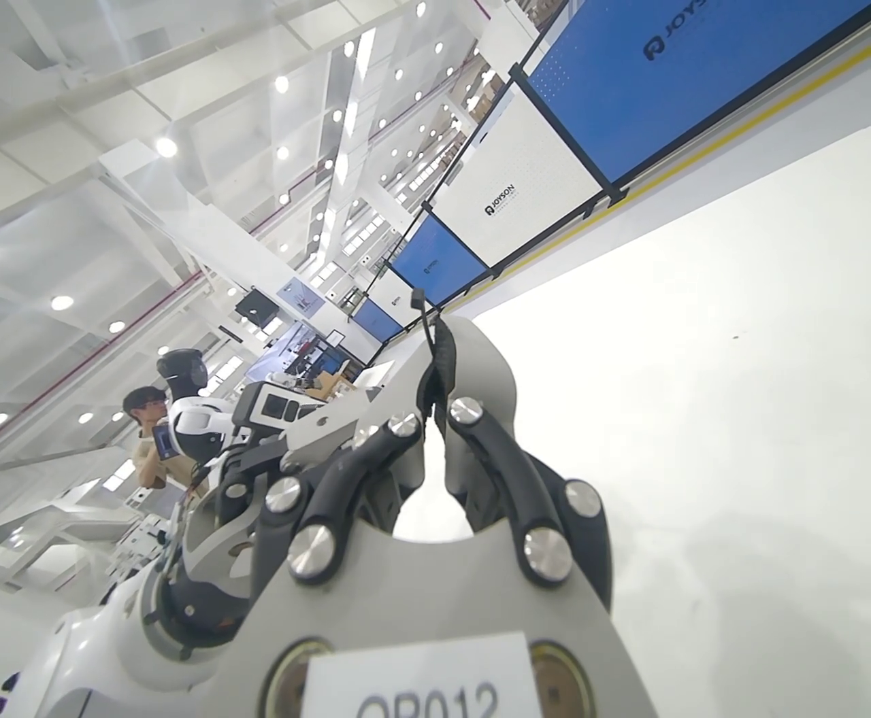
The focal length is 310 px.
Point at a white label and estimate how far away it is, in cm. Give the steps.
Position in the image: (467, 676)
Edge pixels: (307, 675), (532, 675)
Size in pixels = 532 − 307 = 225 px
Physical size ≈ 3.3 cm
Distance from the camera = focal length × physical size / size in pixels = 310 × 3.3 / 225 = 4.5 cm
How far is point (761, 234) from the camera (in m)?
0.269
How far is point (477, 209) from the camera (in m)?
2.633
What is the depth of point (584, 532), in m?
0.064
